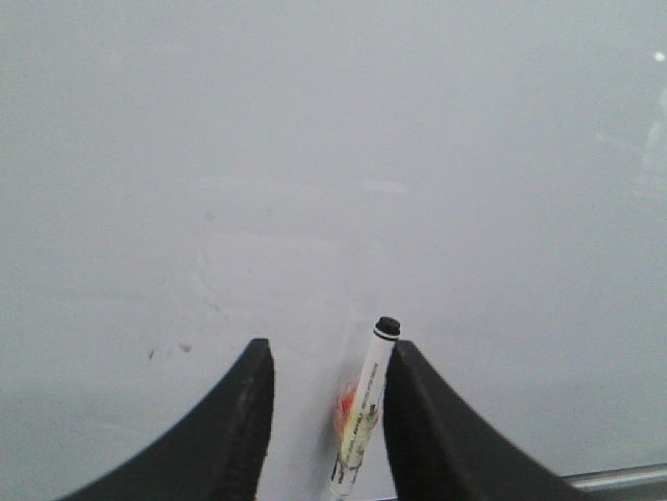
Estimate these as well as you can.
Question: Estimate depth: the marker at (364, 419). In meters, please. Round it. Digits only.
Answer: 0.31

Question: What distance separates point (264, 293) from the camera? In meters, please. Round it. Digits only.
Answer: 0.29

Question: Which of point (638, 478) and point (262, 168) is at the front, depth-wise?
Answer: point (262, 168)

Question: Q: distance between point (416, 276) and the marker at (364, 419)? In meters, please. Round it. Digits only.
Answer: 0.09

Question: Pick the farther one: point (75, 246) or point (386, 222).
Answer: point (386, 222)

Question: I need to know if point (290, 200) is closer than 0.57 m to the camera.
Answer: yes

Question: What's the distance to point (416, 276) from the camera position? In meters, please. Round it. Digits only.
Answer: 0.32

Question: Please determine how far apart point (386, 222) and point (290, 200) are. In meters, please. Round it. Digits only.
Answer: 0.06

